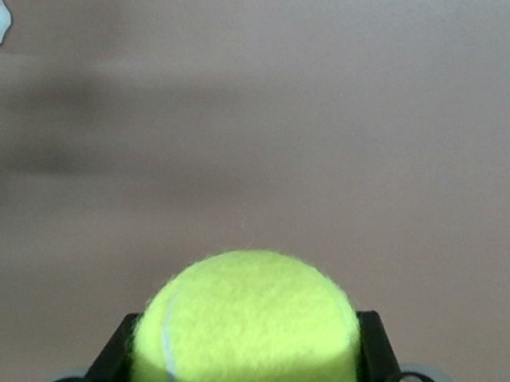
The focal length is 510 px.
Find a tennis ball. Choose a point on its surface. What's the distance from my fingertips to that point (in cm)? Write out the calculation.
Where the fingertips would meet: pixel (252, 332), depth: about 16.4 cm
Tennis ball: pixel (246, 343), depth: about 12.3 cm
Forward = object depth - fingertip depth = 12.3 - 16.4 = -4.1 cm
Right of the fingertips: about 0.1 cm
Down from the fingertips: about -1.2 cm
Total distance = sqrt(forward^2 + right^2 + down^2) = sqrt((-4.1)^2 + 0.1^2 + (-1.2)^2) = 4.3 cm
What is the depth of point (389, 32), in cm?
54.0
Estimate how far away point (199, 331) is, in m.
0.125
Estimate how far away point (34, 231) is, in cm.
61.0
